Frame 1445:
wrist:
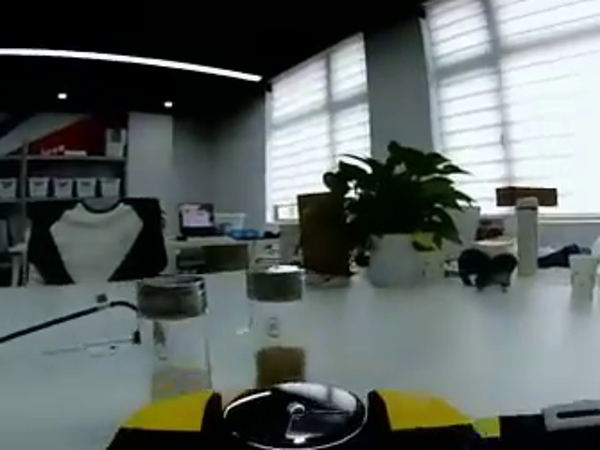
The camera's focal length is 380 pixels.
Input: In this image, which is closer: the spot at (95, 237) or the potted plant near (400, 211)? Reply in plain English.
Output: Of the two, the spot at (95, 237) and the potted plant near (400, 211), the one nearest the camera is the potted plant near (400, 211).
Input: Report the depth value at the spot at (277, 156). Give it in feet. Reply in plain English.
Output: The spot at (277, 156) is at a depth of 14.2 ft.
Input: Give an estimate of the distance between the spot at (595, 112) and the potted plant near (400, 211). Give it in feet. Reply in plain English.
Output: The distance of the spot at (595, 112) from the potted plant near (400, 211) is about 5.9 ft.
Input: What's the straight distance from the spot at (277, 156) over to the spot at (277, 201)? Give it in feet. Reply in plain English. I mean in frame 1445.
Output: The spot at (277, 201) lies at a distance from the spot at (277, 156) of about 1.7 ft.
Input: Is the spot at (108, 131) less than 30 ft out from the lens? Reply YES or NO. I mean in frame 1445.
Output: YES
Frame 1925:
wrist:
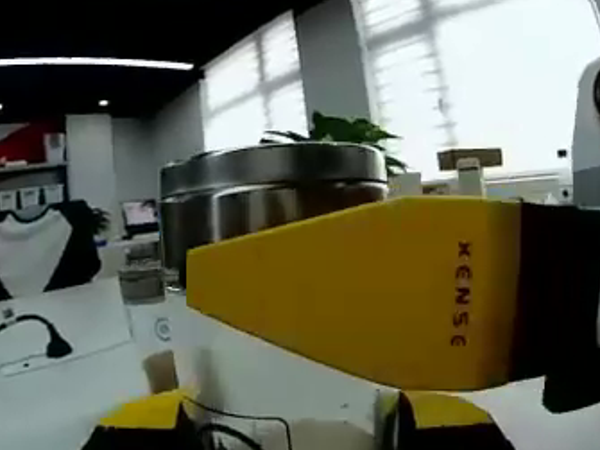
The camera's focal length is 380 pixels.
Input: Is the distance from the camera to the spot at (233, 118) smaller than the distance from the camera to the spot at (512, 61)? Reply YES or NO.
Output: NO
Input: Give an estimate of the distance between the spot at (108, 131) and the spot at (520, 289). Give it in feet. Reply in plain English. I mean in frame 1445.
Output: distance from the spot at (108, 131) to the spot at (520, 289) is roughly 16.4 ft
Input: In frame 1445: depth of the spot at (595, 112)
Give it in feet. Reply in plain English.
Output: From where the picture was taken, the spot at (595, 112) is about 5.4 ft away.
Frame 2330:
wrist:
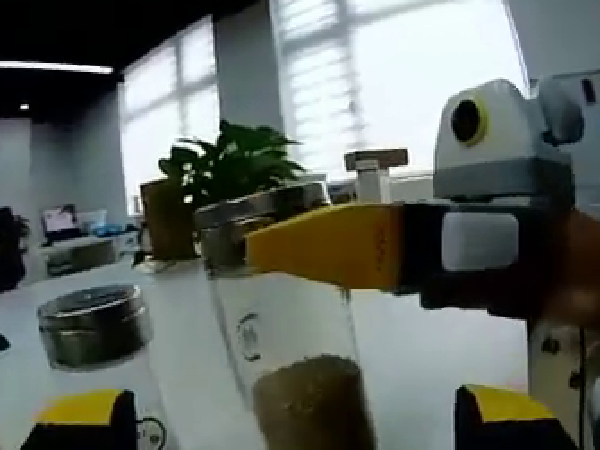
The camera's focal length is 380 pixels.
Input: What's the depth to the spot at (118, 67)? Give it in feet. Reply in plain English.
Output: The depth of the spot at (118, 67) is 12.6 ft.
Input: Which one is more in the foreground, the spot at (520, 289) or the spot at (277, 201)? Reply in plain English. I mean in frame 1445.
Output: Depth-wise, of the spot at (520, 289) and the spot at (277, 201), the nearer is the spot at (520, 289).
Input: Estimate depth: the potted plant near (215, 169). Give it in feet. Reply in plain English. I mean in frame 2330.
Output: In camera coordinates, the potted plant near (215, 169) has a depth of 3.1 ft.
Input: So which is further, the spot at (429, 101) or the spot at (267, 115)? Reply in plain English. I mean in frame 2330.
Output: For the spot at (429, 101) versus the spot at (267, 115), the deeper object is the spot at (267, 115).
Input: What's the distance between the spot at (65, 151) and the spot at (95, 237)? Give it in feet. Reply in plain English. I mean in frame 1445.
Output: The Euclidean distance from the spot at (65, 151) to the spot at (95, 237) measures 13.5 ft.
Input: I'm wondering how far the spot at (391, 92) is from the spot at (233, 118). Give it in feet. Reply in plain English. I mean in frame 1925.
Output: The distance separating the spot at (233, 118) and the spot at (391, 92) is roughly 6.3 ft.
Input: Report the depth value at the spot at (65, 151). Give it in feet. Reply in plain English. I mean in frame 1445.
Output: The range from the camera to the spot at (65, 151) is 13.8 ft.
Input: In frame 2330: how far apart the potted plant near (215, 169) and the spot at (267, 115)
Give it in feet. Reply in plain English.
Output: The 3D distance between the potted plant near (215, 169) and the spot at (267, 115) comes to 6.6 ft.
